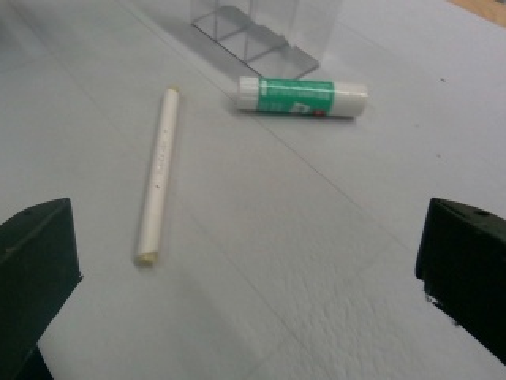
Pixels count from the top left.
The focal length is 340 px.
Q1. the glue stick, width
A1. 0.023 m

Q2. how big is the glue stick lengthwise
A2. 0.097 m

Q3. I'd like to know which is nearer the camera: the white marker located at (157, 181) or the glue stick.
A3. the white marker

